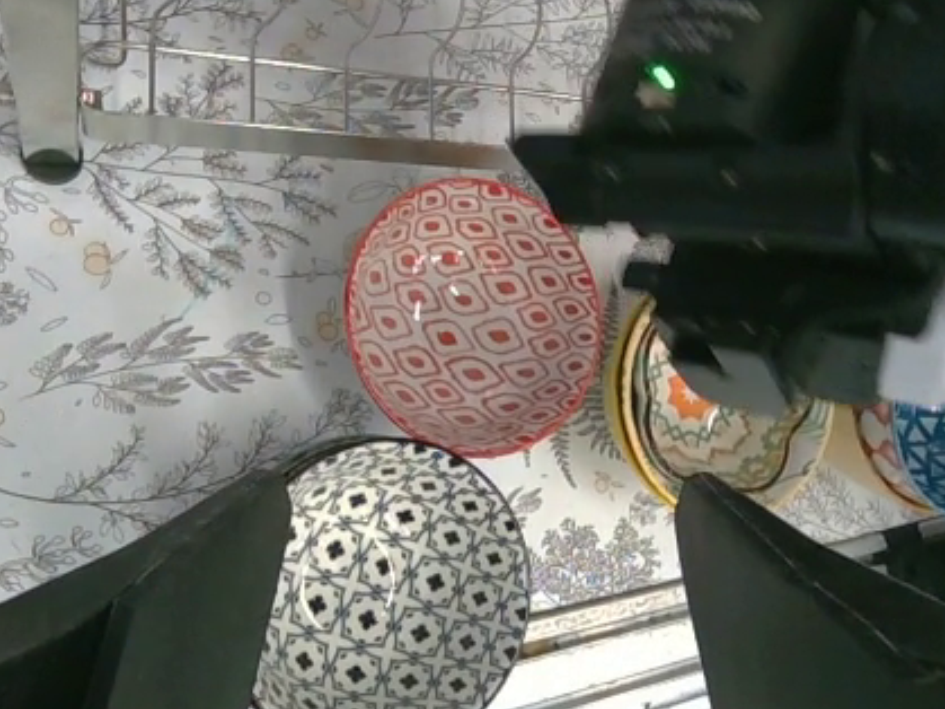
[request] In the approach direction, what's the distance between the fingertips and the yellow-rimmed bowl near (x=673, y=434)? Report lengths in centimetres. Return JSON.
[reply] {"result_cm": 17.6}
[request] Determine how far the end effector tips are from the red patterned bowl near (x=474, y=305). Report lengths in centimetres. Return JSON.
[reply] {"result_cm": 27.2}
[request] By how much, and which way, is the yellow-rimmed bowl near (x=673, y=434) off to the side of the gripper? Report lengths in centimetres. Return JSON. Positive means right.
[reply] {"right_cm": 8.9}
